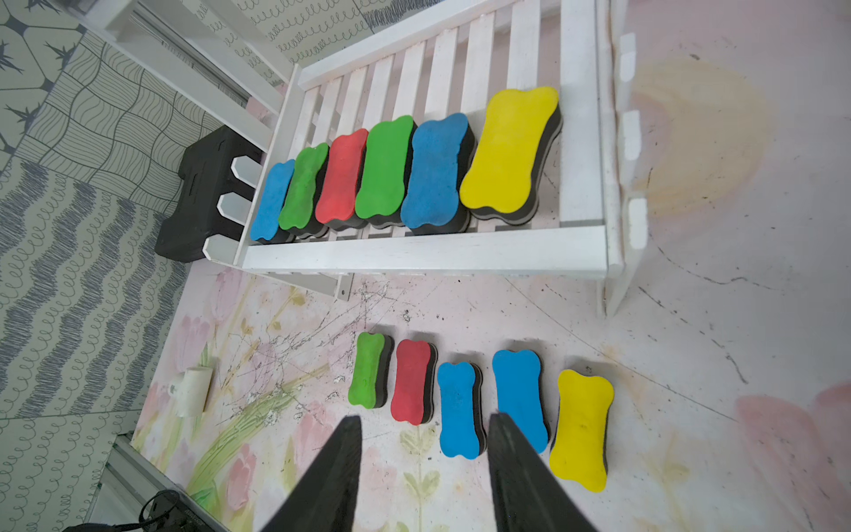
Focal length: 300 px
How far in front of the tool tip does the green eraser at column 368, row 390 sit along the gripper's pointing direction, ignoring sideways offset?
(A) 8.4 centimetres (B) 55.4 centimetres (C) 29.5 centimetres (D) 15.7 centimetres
(D)
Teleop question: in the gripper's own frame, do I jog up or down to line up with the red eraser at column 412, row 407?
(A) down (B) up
(A)
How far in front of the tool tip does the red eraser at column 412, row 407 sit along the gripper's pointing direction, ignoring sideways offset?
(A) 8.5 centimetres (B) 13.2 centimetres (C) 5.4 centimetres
(B)
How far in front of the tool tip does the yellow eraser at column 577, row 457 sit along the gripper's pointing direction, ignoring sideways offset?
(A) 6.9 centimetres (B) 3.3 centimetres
(A)
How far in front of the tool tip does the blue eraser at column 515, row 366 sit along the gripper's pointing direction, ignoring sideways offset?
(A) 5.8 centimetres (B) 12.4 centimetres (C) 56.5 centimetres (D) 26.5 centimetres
(B)
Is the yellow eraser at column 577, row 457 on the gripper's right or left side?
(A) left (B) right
(B)
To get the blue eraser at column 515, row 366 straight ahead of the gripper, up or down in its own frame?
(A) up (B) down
(B)
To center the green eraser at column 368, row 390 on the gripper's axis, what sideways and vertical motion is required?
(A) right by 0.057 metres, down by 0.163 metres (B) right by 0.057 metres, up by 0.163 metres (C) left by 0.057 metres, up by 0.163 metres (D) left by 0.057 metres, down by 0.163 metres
(D)
